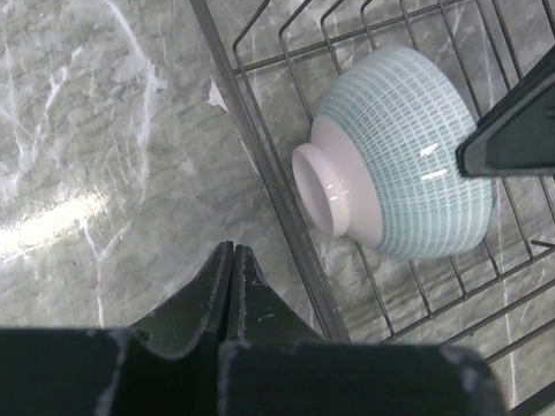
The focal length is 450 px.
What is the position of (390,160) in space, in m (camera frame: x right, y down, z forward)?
(0.047, -0.020, 0.191)

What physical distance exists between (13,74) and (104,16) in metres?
0.06

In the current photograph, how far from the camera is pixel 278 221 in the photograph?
11.68 inches

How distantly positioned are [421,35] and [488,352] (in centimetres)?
24.1

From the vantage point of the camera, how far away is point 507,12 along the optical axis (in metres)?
0.35

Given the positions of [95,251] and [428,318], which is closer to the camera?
[95,251]

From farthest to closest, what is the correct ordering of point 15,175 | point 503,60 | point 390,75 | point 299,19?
point 503,60 → point 299,19 → point 15,175 → point 390,75

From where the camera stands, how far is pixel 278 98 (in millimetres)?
297

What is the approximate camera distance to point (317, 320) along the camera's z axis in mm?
305

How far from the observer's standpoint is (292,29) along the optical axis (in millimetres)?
301

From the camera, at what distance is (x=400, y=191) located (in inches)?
7.61

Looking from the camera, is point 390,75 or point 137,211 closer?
point 390,75

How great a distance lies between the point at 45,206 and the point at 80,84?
0.245 feet

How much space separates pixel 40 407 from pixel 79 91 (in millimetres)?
264

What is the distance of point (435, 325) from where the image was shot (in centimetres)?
33.3

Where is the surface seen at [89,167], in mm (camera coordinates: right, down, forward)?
(-111, -24, 261)

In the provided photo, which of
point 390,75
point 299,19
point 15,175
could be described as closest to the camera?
point 390,75

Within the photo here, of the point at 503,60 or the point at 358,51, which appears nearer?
the point at 358,51

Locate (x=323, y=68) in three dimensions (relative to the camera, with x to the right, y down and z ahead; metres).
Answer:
(0.031, -0.095, 0.307)

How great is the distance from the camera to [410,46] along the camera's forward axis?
0.33 meters

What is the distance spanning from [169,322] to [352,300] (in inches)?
9.63

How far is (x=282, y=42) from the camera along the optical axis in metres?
0.30

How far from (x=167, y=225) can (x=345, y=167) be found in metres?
0.12
